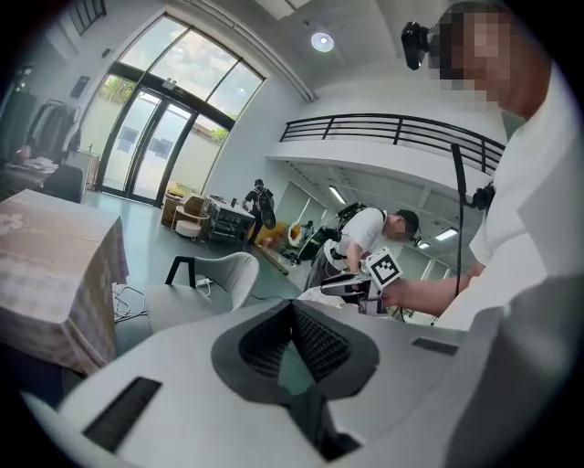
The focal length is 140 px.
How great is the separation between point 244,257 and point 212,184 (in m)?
3.179

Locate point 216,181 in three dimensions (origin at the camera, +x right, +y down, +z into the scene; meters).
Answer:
(-1.868, -1.331, 3.117)

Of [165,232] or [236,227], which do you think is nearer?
[165,232]

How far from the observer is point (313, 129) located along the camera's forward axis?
2.890 metres

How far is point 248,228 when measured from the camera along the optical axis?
2.769 m

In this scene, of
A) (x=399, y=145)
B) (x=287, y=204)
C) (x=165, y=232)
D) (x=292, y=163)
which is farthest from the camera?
(x=287, y=204)

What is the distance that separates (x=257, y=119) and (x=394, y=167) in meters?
3.520

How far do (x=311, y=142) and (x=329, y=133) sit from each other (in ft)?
1.531

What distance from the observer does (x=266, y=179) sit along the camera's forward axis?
13.056 feet

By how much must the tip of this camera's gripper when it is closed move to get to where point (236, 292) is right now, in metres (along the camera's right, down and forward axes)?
(-0.294, 0.255, 0.564)

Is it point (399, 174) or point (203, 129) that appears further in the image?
point (203, 129)

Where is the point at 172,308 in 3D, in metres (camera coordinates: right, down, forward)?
(-0.583, 0.369, 0.509)

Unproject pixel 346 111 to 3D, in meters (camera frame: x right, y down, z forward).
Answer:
(1.321, -2.905, 2.507)

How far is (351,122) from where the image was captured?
7.612 ft

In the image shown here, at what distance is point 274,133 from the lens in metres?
3.504

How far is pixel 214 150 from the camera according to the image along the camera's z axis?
2.996m

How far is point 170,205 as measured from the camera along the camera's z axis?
2.055 m

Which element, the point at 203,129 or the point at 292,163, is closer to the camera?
the point at 203,129

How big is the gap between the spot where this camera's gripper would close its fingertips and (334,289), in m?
0.236

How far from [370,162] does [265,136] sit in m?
2.958

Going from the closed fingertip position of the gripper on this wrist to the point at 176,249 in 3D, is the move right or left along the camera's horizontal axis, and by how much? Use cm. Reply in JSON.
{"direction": "left", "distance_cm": 165.9}

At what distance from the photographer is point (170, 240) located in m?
1.753

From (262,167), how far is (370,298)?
4160 millimetres

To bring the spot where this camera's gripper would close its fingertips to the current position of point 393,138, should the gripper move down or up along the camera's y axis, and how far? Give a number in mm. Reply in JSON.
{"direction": "up", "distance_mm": 1738}

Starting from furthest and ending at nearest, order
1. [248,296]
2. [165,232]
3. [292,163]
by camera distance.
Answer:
[292,163] > [165,232] > [248,296]

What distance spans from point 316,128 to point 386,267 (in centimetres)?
384.6

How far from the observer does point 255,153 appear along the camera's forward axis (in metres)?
3.433
